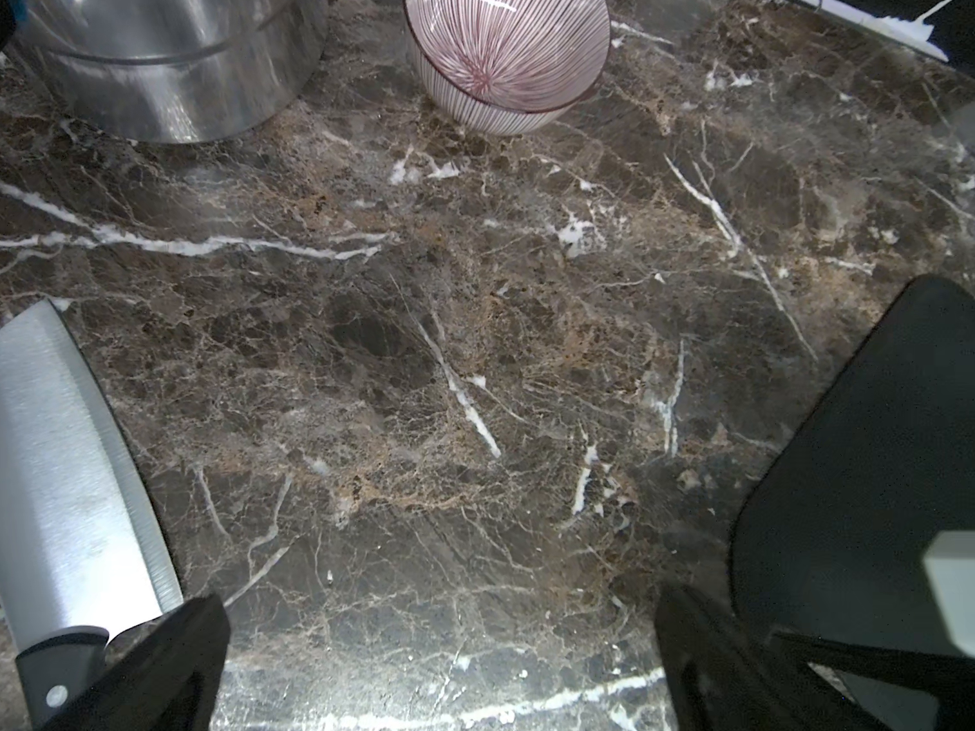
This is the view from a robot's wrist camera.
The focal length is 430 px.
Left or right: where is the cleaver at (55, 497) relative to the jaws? It's left for the cleaver at (55, 497).
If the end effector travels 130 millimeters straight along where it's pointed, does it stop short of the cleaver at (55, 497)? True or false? false
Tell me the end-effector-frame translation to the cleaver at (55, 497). Move the gripper 178 millimeters to the left, 54 millimeters down and 95 millimeters forward.
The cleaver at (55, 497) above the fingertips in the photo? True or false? True.
